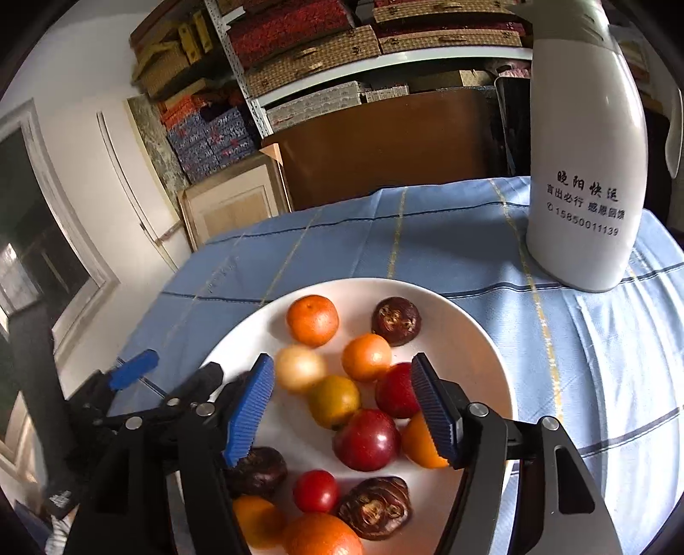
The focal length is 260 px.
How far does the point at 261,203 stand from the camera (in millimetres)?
1053

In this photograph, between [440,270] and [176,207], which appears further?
[176,207]

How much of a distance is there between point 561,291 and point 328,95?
3.325ft

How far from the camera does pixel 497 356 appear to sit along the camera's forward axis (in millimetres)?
145

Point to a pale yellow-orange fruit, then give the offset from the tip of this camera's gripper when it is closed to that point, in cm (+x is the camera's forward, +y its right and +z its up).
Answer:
[300, 369], offset (5.0, -3.2, -1.9)

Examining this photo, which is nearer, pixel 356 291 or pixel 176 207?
pixel 356 291

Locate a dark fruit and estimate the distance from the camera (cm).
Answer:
[397,321], 20.1 cm

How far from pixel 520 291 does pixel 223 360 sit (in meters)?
0.293

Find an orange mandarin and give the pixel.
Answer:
(312,319)

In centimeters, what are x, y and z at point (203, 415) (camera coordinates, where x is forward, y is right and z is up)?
(6.7, -4.3, -3.8)

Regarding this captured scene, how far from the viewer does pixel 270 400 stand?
20.7 centimetres

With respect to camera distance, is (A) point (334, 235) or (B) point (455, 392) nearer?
(B) point (455, 392)

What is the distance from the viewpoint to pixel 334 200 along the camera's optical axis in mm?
1039

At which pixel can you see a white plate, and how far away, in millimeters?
[475,338], 165 millimeters

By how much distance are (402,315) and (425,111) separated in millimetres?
883

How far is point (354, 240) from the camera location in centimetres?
36.3

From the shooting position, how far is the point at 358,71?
27.47 inches

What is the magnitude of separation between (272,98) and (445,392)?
113.8 cm

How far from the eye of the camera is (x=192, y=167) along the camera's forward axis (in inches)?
45.48

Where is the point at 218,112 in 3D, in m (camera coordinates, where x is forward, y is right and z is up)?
(1.015, -0.651, 0.927)

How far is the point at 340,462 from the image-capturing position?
15.3 centimetres

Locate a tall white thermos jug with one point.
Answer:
(586,171)
